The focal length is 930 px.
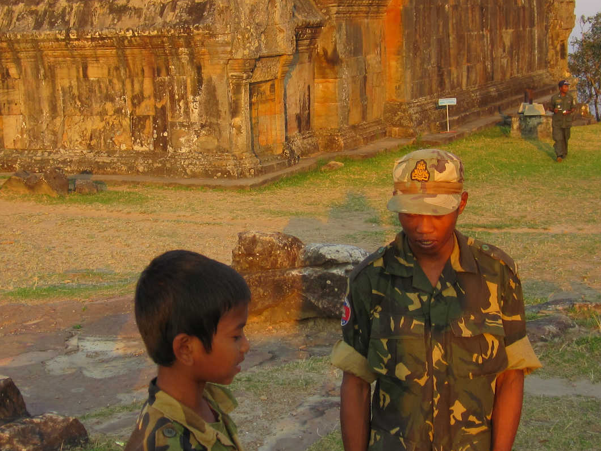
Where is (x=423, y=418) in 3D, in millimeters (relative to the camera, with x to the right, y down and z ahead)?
(319, 501, 2439)

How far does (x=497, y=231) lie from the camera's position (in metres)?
8.96

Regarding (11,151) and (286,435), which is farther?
(11,151)

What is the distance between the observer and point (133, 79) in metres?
12.1

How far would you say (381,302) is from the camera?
2494 millimetres

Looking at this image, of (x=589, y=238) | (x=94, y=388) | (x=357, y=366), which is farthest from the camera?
(x=589, y=238)

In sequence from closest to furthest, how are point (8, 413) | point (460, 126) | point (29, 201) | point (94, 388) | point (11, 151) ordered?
1. point (8, 413)
2. point (94, 388)
3. point (29, 201)
4. point (11, 151)
5. point (460, 126)

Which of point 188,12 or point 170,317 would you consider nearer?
point 170,317

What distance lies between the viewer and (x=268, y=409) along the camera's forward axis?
479cm

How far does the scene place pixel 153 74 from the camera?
12.0 metres

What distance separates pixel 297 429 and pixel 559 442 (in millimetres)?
1212

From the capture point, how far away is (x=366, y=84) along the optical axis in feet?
48.6

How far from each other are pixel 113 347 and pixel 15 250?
112 inches

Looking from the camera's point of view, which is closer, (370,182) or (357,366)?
(357,366)

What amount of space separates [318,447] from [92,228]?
5.59 meters

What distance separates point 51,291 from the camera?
7078 mm

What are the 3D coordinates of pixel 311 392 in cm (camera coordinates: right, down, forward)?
(6, 90, 502)

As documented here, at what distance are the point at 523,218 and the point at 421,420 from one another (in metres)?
7.52

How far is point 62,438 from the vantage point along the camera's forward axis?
4.20 m

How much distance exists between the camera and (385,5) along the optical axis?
15.0 m

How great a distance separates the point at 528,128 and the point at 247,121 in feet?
23.0

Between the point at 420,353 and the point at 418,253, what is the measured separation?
0.88ft

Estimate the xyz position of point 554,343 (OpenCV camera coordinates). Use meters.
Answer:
(1.47, 0.69, 5.46)
